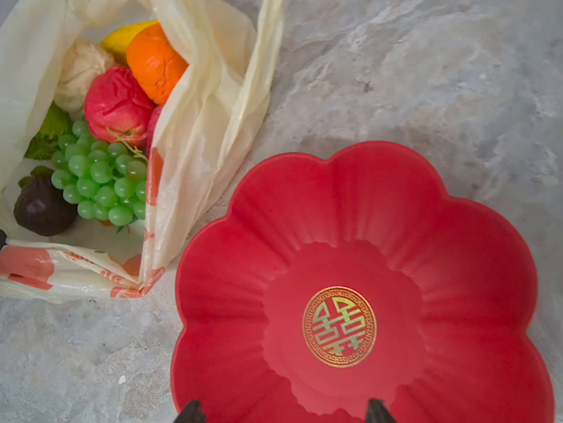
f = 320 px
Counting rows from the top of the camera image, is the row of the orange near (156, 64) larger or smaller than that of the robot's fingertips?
Smaller.
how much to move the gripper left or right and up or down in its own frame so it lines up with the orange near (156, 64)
Left: 12.2cm, up: 8.3cm.
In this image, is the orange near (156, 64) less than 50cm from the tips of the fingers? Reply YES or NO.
YES.
